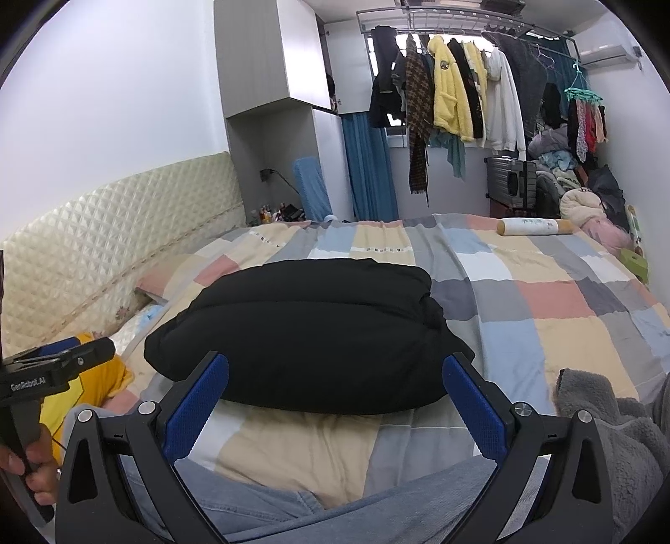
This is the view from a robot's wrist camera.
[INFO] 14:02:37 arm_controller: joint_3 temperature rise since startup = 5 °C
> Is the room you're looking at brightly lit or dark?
Brightly lit
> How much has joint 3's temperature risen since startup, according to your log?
5 °C
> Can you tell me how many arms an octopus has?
Eight arms
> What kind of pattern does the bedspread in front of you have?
Multicoloured checks
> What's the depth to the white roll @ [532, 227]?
0.78 m
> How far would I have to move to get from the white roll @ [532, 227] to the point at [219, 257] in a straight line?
1.23 m
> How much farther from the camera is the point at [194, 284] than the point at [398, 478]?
0.51 m
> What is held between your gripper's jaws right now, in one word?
Nothing
